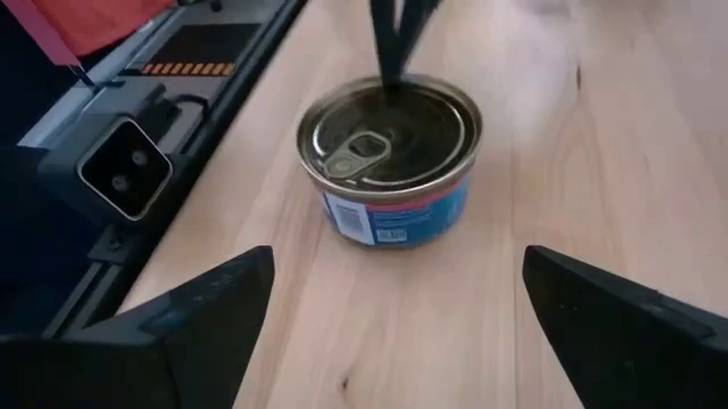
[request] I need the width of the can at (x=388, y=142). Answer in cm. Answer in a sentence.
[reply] The true width of the can at (x=388, y=142) is 7.4 centimeters.
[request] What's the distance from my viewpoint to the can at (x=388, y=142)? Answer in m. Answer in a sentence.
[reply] The can at (x=388, y=142) has a depth from the camera of 0.166 meters.
